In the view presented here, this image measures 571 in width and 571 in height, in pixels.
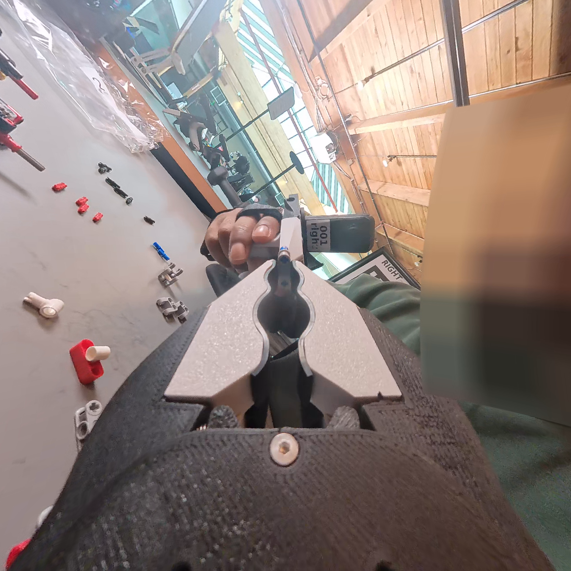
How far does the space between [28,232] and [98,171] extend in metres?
0.18

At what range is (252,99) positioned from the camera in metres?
4.81

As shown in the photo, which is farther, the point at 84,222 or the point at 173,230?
the point at 173,230

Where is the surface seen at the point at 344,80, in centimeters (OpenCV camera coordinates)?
(102.2, -352.5, 412.5)

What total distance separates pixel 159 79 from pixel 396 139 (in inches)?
167.36

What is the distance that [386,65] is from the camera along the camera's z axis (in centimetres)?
325.2

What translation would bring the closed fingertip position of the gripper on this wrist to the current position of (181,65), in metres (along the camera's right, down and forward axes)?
(-0.424, -0.882, 0.823)

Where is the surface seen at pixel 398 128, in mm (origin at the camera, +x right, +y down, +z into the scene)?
(1758, -2436, 3712)

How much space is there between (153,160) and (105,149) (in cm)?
23.2

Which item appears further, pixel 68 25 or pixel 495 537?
pixel 68 25

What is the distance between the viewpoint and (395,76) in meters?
3.23

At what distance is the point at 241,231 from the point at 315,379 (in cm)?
15.0

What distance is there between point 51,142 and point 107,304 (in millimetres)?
197

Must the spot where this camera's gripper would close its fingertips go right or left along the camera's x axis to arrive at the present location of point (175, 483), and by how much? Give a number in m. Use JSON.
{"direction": "left", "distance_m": 0.021}

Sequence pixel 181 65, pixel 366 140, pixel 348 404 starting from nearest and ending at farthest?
pixel 348 404 < pixel 181 65 < pixel 366 140

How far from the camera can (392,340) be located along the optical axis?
0.08 meters

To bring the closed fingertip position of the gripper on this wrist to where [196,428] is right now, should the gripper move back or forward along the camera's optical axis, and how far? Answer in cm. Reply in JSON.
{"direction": "back", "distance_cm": 9.5}

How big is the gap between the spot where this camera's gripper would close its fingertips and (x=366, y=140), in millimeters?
5441

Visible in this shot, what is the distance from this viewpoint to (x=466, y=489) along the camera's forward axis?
0.157 feet

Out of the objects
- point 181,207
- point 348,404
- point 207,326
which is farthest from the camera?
point 181,207

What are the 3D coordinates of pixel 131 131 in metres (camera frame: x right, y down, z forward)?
(-0.278, -0.276, 0.431)

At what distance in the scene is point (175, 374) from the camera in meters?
0.07

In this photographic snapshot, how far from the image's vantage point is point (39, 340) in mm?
122

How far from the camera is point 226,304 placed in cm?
9.7

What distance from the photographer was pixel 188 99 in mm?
4271

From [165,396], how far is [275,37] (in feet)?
20.15

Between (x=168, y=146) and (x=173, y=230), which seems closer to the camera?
(x=173, y=230)
